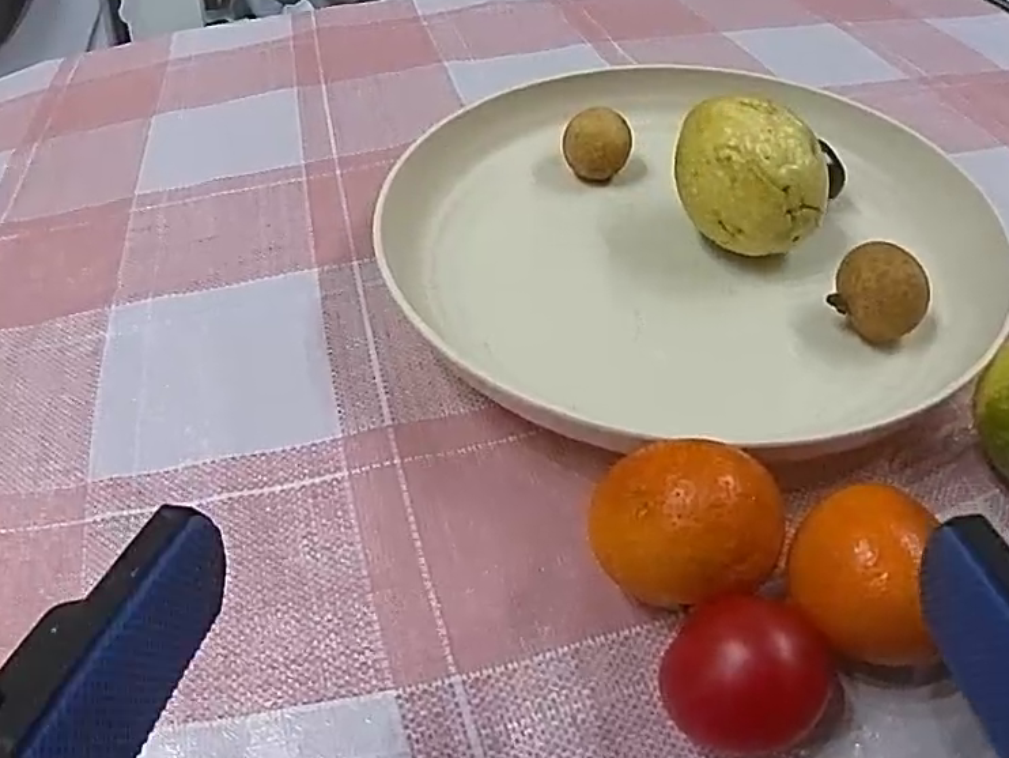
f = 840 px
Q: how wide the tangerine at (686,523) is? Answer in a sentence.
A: The span of the tangerine at (686,523) from edge to edge is 3.9cm.
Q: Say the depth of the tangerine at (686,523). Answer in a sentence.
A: From the lens, the tangerine at (686,523) is about 14.7cm away.
